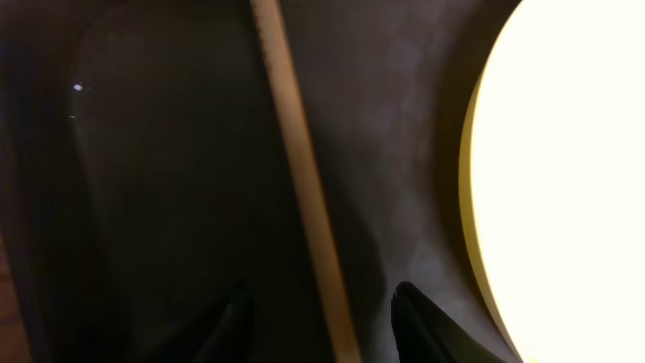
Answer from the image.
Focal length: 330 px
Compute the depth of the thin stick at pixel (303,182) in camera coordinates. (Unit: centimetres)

10.2 cm

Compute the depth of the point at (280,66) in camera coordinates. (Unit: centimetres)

10.5 cm

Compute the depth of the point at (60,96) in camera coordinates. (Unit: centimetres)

9.2 cm

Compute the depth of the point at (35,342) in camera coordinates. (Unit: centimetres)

8.6 cm

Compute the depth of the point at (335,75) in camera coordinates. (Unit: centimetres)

11.1 cm

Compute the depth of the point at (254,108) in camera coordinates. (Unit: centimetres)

10.2 cm

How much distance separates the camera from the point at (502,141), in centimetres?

10.5 cm

